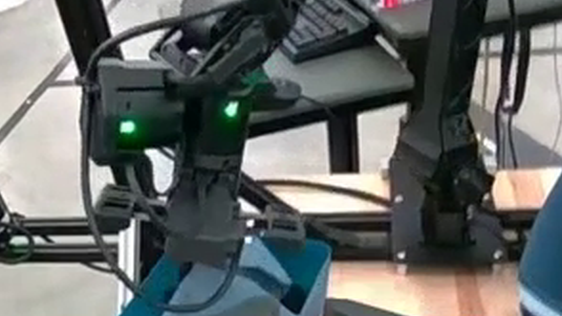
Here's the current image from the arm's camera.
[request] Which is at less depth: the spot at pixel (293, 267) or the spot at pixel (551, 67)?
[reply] spot at pixel (293, 267)
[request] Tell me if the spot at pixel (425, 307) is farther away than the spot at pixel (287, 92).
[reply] no
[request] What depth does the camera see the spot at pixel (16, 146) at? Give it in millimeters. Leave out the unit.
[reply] 2786
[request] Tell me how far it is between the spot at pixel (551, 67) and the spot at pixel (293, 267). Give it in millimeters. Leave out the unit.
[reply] 2383
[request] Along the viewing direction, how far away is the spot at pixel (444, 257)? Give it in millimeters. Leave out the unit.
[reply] 723
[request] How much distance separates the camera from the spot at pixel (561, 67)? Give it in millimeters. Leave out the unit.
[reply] 2733
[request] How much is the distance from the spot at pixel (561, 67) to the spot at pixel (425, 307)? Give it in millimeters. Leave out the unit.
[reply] 2354
